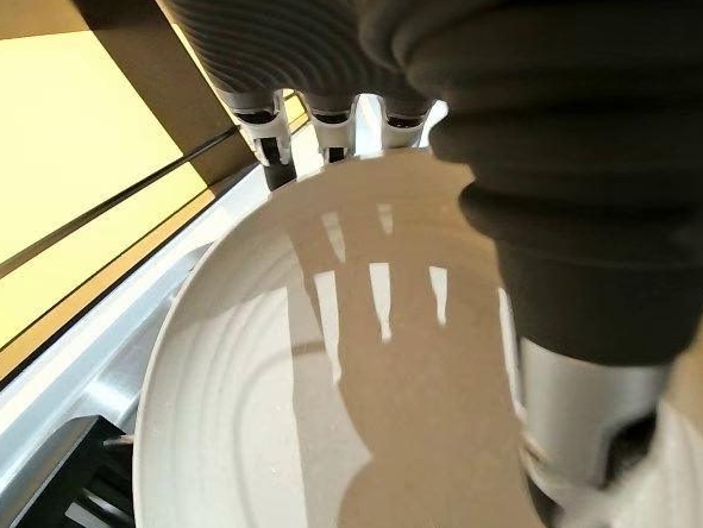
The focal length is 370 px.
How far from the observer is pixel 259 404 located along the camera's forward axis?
13.4 cm

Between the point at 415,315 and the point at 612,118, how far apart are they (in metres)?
0.111

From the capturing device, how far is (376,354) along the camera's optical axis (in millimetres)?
144

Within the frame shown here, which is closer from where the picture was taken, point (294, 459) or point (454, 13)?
point (454, 13)

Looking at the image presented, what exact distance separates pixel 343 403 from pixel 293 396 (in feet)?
0.062

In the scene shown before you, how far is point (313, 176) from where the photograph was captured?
14.2 centimetres

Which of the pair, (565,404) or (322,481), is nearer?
(565,404)

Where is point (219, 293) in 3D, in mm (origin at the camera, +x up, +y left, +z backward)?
(-11, 48, -135)

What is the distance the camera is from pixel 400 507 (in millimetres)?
120

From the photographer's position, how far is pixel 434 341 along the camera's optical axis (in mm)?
145

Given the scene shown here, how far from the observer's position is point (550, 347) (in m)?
0.061

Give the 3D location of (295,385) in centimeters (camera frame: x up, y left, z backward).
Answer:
(-4.7, 2.1, -14.0)

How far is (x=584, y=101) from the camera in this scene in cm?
4.6

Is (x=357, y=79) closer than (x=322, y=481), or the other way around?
(x=357, y=79)

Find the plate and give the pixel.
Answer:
(322, 390)

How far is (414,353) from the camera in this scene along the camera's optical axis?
5.65 inches

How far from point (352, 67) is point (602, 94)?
52 mm

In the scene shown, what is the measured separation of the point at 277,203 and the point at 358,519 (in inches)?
4.44
